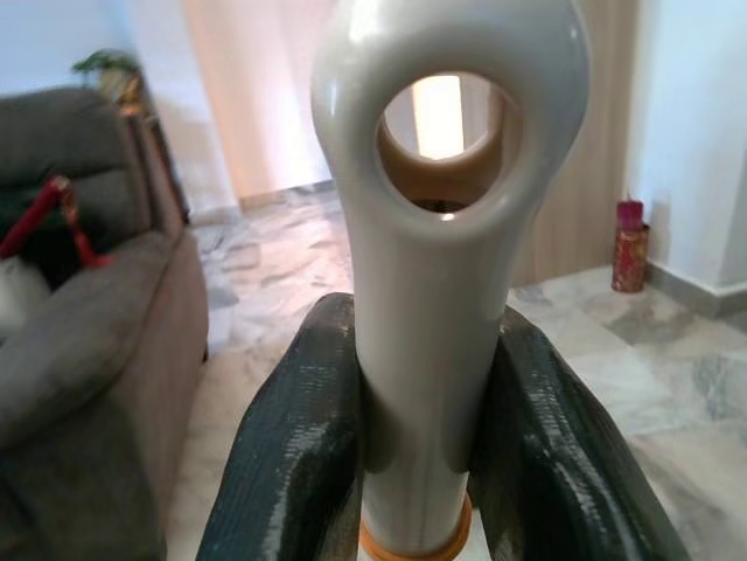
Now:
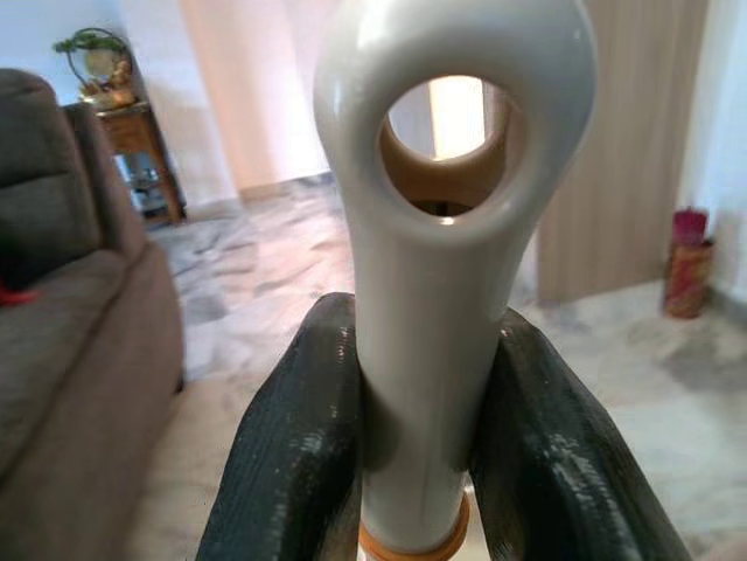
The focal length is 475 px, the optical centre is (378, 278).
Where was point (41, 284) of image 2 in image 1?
[113, 254]
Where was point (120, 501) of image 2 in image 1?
[178, 424]
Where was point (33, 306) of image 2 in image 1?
[111, 268]
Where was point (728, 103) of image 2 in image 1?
[655, 115]
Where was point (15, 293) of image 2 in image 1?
[94, 260]
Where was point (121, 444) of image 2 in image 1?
[178, 380]
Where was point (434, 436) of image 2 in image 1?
on the gripper
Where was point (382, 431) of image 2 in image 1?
on the gripper
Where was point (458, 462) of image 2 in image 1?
on the gripper
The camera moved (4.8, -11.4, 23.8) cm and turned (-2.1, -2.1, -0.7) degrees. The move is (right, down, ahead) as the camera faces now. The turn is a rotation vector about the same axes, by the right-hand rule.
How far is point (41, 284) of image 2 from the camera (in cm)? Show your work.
Match in image 1: (113, 254)
Lens distortion: small
Corrected for the turn = (113, 254) rotated by (2.1, 2.1, 0.7) degrees = (135, 234)
Disparity in x = 135 - 41 = 94 px
Pixels from centre = 135 - 378 = -243 px
Depth = (focal length · move right - pixels from centre · move ahead) / disparity = (475 · 4.8 - (-243) · 23.8) / 94 = (2280 - (-5783.4)) / 94 = 8063.4 / 94 = 85.8 cm
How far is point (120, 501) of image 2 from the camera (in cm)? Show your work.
Match in image 1: (178, 424)
Lens distortion: small
Corrected for the turn = (178, 424) rotated by (2.1, 2.1, 0.7) degrees = (199, 401)
Disparity in y = 401 - 501 = -100 px
Pixels from centre = 401 - 278 = 123 px
Depth = (focal length · move down - pixels from centre · move ahead) / disparity = (475 · (-11.4) - 123 · 23.8) / (-100) = (-5415 - 2927.4) / (-100) = -8342.4 / (-100) = 83.4 cm
